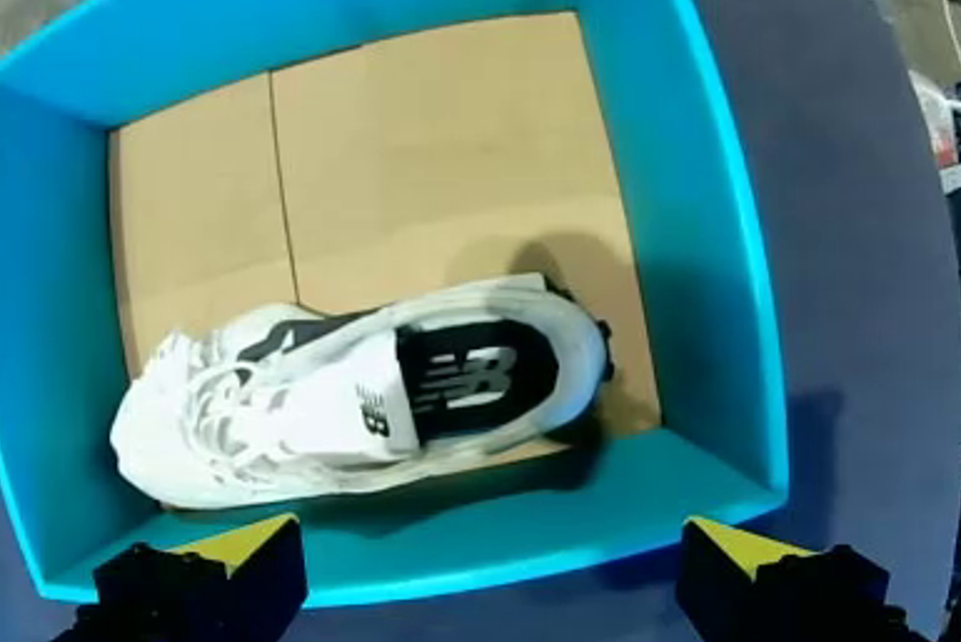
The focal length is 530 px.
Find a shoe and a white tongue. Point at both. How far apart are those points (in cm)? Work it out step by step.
Shoe: at (295, 405), depth ≈ 22.8 cm
White tongue: at (345, 418), depth ≈ 22.2 cm
Gap in the image plane ≈ 2.6 cm
Depth gap = 22.8 - 22.2 = 0.6 cm
Straight-line distance = √(gap in the image plane² + depth gap²) = √(2.6² + 0.6²) = 2.7 cm
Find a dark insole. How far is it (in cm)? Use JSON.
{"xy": [473, 375], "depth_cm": 27.2}
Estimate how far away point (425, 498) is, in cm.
27.9
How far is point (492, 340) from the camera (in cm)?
26.9
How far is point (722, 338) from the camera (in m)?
0.217
